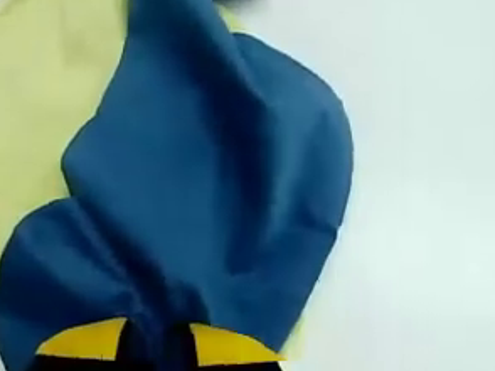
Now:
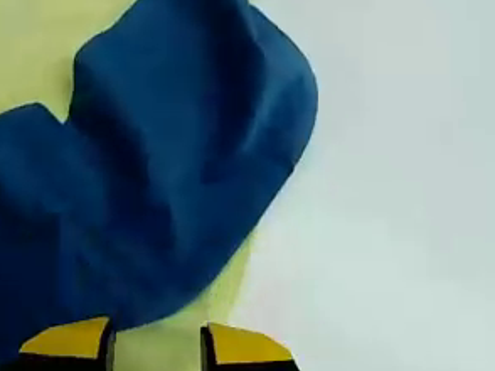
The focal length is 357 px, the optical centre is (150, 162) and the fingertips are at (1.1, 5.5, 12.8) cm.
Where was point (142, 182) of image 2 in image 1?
[165, 291]
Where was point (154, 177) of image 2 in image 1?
[176, 279]
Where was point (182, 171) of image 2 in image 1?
[206, 264]
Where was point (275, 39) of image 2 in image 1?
[281, 70]
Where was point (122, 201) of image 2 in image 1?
[161, 310]
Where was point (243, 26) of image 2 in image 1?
[230, 66]
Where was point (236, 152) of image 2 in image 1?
[266, 230]
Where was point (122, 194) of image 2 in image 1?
[158, 303]
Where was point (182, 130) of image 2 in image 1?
[198, 215]
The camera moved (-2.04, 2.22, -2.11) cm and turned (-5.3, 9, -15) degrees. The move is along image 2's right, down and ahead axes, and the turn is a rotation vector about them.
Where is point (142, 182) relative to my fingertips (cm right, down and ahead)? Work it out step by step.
In image 1: (165, 291)
Lens distortion: small
Without the rotation = (165, 291) rotated by (5.3, -9, 15) degrees = (80, 249)
Parallax in y = 249 - 182 = 67 px
Pixels from centre = 249 - 162 = 87 px
Depth = (focal length * move down - pixels from centre * move ahead) / parallax = (357 * 2.22 - 87 * (-2.11)) / 67 = (792.54 - (-183.57)) / 67 = 976.11 / 67 = 14.6 cm
Right of the camera = (x - centre x) * depth / focal length = (142 - 150) * 14.6 / 357 = -0.3 cm
Down from the camera = (y - centre y) * depth / focal length = (182 - 162) * 14.6 / 357 = 0.8 cm
From the fingertips = (right, down, depth) - fingertips = (-0.3, 0.8, 14.6) - (1.1, 5.5, 12.8) = (-1.4, -4.7, 1.8) cm
If I closed now, would that point be between the fingertips? no
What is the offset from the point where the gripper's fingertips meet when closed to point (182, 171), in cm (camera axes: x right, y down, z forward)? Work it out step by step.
In image 1: (206, 264)
Lens distortion: small
Without the rotation = (206, 264) rotated by (5.3, -9, 15) degrees = (126, 232)
Parallax in y = 232 - 171 = 61 px
Pixels from centre = 232 - 162 = 70 px
Depth = (focal length * move down - pixels from centre * move ahead) / parallax = (357 * 2.22 - 70 * (-2.11)) / 61 = (792.54 - (-147.7)) / 61 = 940.24 / 61 = 15.4 cm
Right of the camera = (x - centre x) * depth / focal length = (182 - 150) * 15.4 / 357 = 1.4 cm
Down from the camera = (y - centre y) * depth / focal length = (171 - 162) * 15.4 / 357 = 0.4 cm
From the fingertips = (right, down, depth) - fingertips = (1.4, 0.4, 15.4) - (1.1, 5.5, 12.8) = (0.3, -5.1, 2.6) cm
If I closed now, would that point be between the fingertips? no
